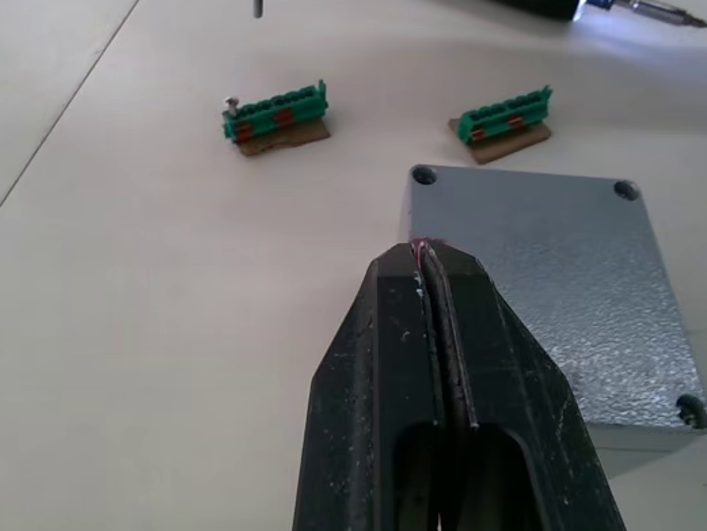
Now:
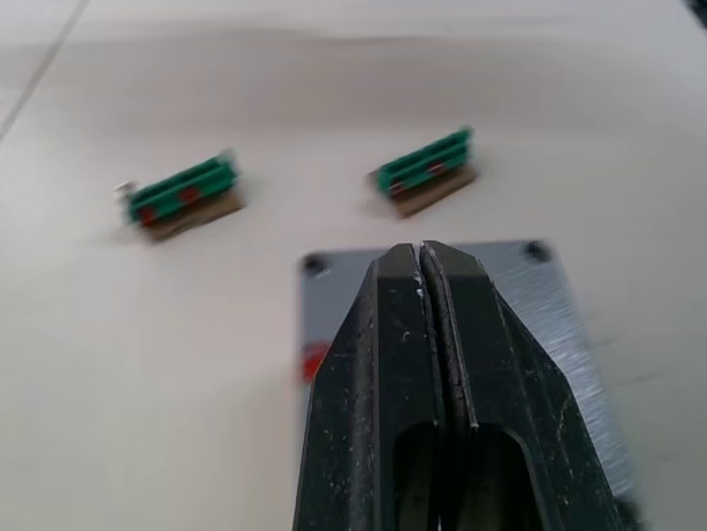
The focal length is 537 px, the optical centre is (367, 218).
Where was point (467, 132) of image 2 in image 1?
[547, 92]
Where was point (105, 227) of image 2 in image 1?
[203, 137]
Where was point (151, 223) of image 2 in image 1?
[246, 139]
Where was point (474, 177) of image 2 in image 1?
[548, 135]
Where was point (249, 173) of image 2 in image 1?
[337, 106]
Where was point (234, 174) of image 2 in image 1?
[326, 104]
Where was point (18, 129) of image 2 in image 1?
[122, 42]
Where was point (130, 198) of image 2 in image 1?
[230, 114]
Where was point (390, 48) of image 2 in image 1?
[475, 9]
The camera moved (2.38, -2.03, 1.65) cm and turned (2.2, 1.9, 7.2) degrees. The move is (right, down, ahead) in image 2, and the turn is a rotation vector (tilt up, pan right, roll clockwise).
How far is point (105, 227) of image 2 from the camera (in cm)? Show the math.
In image 1: (203, 137)
Lens distortion: small
Without the rotation = (203, 137) rotated by (-2.2, -1.9, -7.2) degrees = (176, 180)
Disparity in x = 176 − 105 = 71 px
Pixels from centre = 176 − 367 = -191 px
Depth = (focal length × move right − pixels from centre × move ahead) ÷ disparity = (537 × 2.38 − (-191) × 1.65) ÷ 71 = (1278.06 − (-315.15)) ÷ 71 = 1593.21 ÷ 71 = 22.4 cm
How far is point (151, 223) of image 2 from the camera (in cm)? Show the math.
In image 1: (246, 139)
Lens distortion: small
Without the rotation = (246, 139) rotated by (-2.2, -1.9, -7.2) degrees = (220, 176)
Disparity in x = 220 − 151 = 69 px
Pixels from centre = 220 − 367 = -147 px
Depth = (focal length × move right − pixels from centre × move ahead) ÷ disparity = (537 × 2.38 − (-147) × 1.65) ÷ 69 = (1278.06 − (-242.55)) ÷ 69 = 1520.61 ÷ 69 = 22.0 cm
